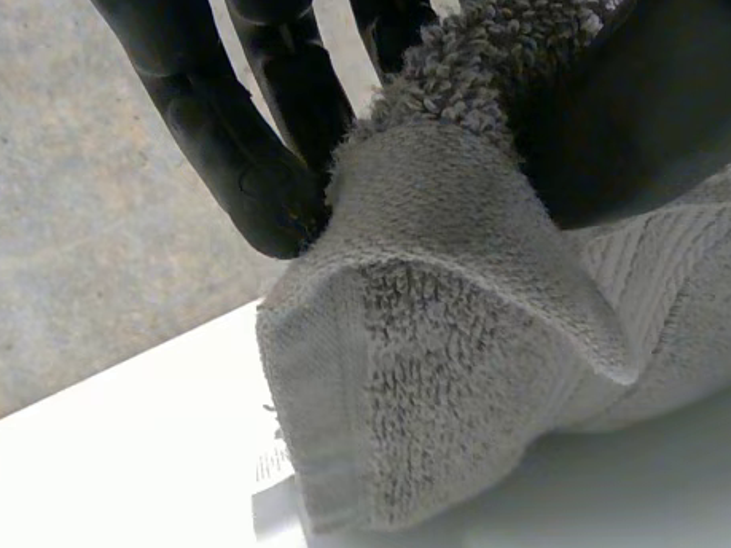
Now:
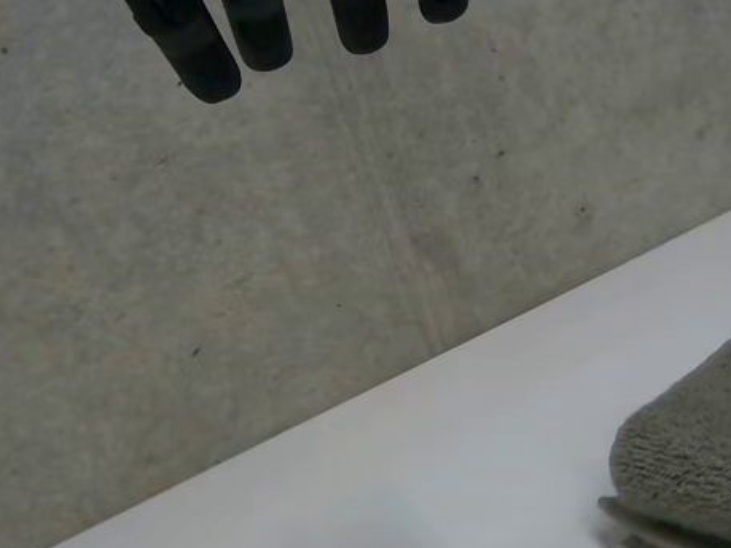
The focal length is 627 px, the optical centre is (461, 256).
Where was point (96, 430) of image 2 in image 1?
[164, 261]
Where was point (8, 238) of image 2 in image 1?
[81, 87]
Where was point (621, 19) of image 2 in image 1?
out of view
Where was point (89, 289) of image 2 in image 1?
[153, 137]
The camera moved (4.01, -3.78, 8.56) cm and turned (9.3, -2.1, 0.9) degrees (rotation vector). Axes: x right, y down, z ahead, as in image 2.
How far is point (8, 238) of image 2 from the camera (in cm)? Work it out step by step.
Same point in image 1: (81, 87)
Lens distortion: small
With the camera's turn undone = (81, 87) rotated by (-9.3, 2.1, -0.9) degrees = (120, 200)
Shift in x = 120 − 8 = 112 px
Pixels from centre = 120 − 461 = -341 px
Depth = (focal length × move right − pixels from centre × move ahead) ÷ shift = (627 × 4.01 − (-341) × 8.56) ÷ 112 = (2514.27 − (-2918.96)) ÷ 112 = 5433.23 ÷ 112 = 48.5 cm
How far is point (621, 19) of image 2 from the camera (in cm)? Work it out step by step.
Same point in image 1: out of view, so can't triangulate
Estimated depth ≈ 71.7 cm
